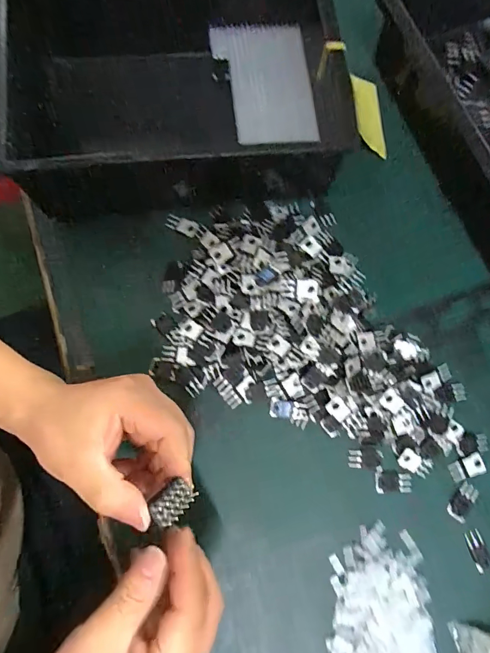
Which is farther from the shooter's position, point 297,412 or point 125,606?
point 297,412

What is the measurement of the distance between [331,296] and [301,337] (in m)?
0.047

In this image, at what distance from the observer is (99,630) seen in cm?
22.0

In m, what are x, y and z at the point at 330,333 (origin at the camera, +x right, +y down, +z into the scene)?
(0.076, 0.008, 0.341)

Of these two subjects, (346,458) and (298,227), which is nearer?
(346,458)

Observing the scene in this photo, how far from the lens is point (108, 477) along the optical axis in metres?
0.241

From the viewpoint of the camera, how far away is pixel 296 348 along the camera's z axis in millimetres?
333

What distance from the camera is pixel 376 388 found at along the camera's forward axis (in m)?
0.334

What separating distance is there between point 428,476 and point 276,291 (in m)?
0.211

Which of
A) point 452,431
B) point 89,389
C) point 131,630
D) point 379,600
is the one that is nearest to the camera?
point 131,630

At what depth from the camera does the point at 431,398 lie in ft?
1.145

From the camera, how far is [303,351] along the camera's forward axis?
13.04 inches

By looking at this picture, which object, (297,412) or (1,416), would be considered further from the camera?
(297,412)

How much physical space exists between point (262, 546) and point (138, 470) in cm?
15.1

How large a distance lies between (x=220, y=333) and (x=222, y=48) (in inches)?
11.67

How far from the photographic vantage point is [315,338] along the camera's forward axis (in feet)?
1.109

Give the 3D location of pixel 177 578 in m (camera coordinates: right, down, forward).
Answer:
(-0.039, 0.152, 0.232)

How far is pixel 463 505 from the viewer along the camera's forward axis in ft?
1.080

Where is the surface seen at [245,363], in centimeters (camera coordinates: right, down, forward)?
(0.2, 3.5, 34.8)

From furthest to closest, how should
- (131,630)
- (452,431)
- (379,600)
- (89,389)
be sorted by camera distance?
(452,431) → (379,600) → (89,389) → (131,630)

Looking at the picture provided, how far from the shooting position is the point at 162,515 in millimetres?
235

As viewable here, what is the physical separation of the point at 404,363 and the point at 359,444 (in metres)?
0.083

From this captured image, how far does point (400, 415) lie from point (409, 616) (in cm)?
15.7
